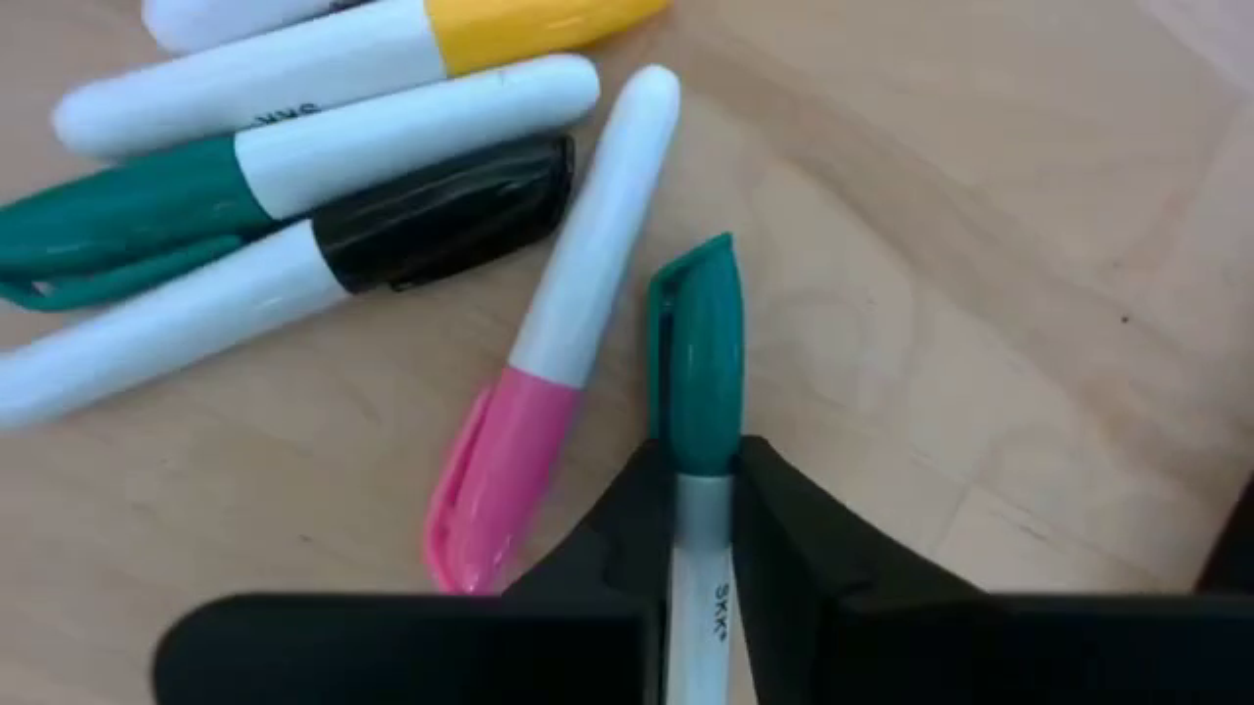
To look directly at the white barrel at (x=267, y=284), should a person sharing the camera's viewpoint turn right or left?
left
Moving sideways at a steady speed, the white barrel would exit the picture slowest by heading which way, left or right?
right
